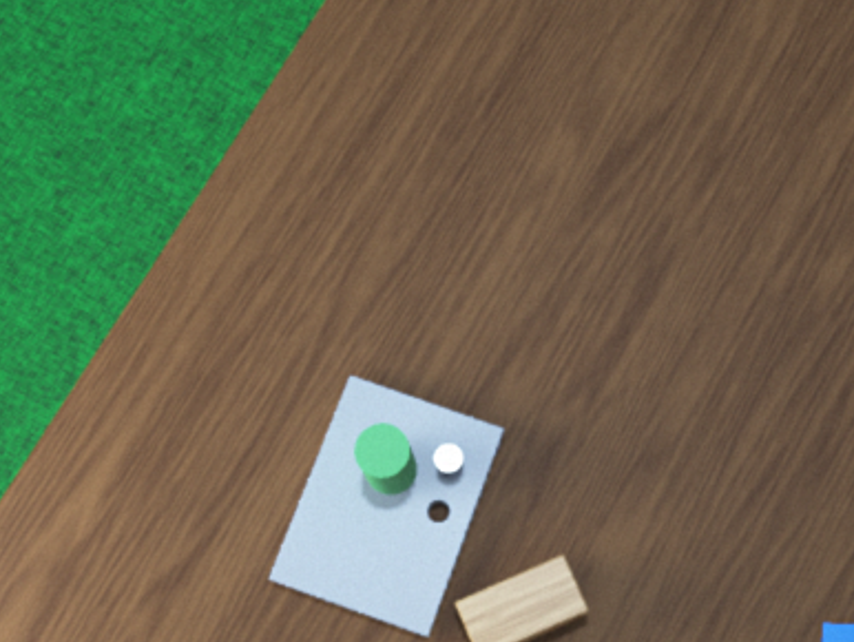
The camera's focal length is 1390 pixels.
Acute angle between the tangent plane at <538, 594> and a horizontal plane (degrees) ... 0
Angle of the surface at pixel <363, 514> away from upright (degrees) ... 90
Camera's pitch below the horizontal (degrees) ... 73
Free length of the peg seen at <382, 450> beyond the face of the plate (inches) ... 2
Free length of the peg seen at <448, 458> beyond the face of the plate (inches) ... 1
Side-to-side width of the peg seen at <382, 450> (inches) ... 1
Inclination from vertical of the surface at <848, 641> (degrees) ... 50
